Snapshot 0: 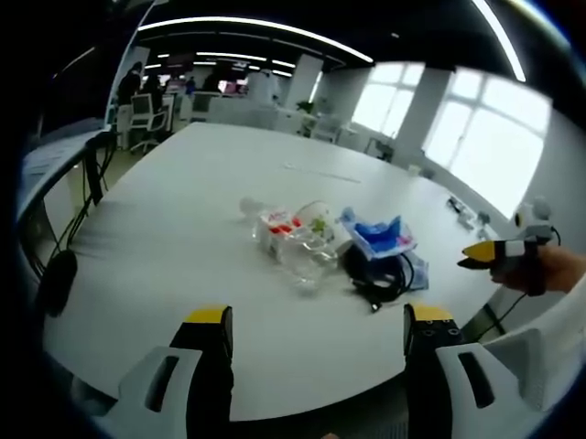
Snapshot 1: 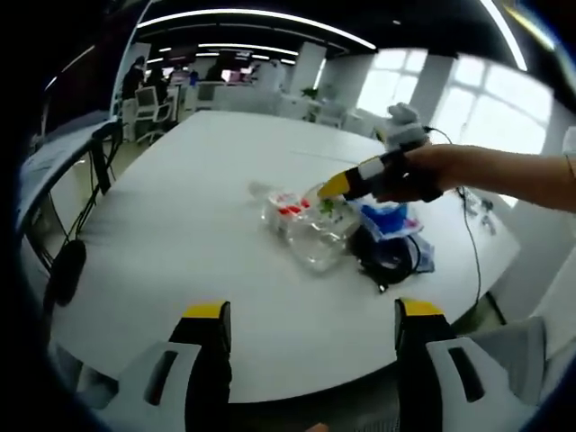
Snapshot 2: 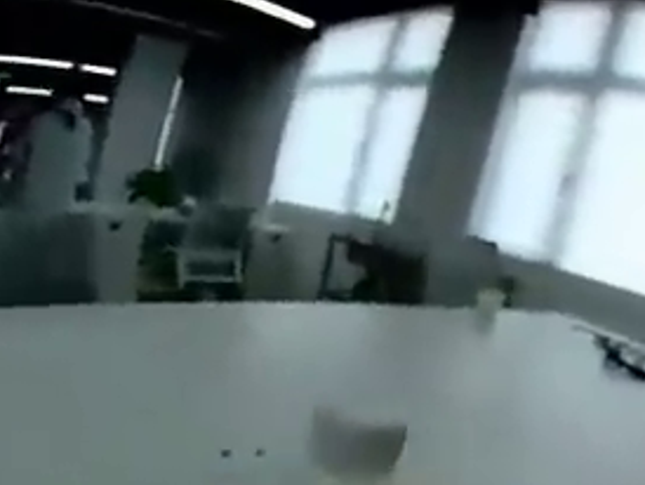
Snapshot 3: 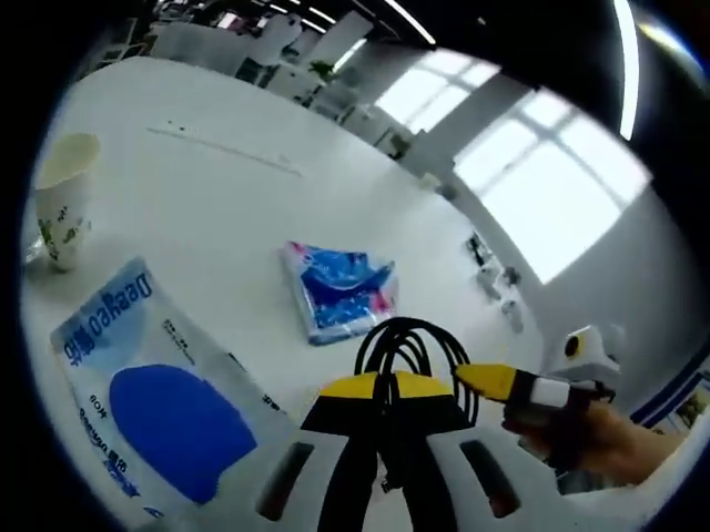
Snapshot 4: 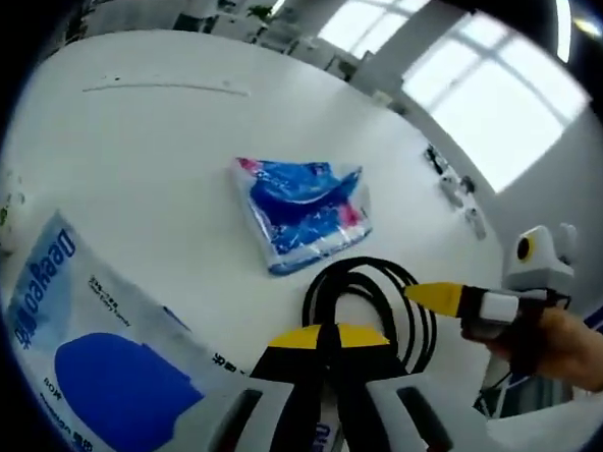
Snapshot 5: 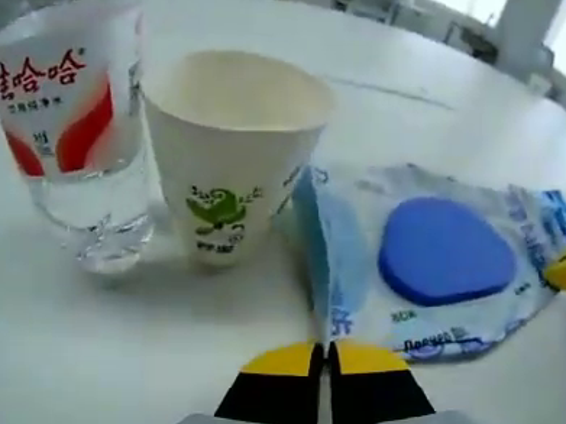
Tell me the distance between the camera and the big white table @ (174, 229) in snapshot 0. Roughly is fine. Around 245 mm.
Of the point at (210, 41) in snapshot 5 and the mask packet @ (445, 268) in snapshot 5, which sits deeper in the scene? The point at (210, 41) in snapshot 5.
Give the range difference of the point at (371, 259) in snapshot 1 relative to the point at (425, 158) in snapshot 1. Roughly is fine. Around 63 mm.
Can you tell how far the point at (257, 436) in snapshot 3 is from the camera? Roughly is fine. Around 108 mm.
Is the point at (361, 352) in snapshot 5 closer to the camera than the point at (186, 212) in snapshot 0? Yep.
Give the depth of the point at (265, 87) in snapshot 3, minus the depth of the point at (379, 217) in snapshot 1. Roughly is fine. 1582 mm.
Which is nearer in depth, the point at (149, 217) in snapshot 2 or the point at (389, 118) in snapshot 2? The point at (149, 217) in snapshot 2.
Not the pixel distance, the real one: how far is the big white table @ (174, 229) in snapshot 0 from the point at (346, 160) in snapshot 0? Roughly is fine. Around 841 mm.
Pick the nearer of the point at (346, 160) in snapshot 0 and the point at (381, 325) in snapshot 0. The point at (381, 325) in snapshot 0.
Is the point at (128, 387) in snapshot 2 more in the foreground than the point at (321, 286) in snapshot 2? Yep.
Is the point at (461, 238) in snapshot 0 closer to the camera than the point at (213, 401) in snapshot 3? Nope.
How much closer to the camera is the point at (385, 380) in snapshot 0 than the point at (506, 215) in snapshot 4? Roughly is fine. 1115 mm.
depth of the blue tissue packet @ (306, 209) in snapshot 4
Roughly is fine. Around 186 mm.
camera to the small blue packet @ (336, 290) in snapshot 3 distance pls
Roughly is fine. Around 225 mm.
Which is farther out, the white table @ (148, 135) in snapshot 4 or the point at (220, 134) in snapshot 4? The point at (220, 134) in snapshot 4.
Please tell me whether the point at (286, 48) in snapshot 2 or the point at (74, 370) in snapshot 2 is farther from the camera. The point at (286, 48) in snapshot 2.
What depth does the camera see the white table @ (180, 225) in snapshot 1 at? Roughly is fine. Around 236 mm.
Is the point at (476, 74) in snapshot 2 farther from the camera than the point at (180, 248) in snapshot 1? Yep.
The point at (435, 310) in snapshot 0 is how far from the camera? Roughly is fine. Around 87 mm.
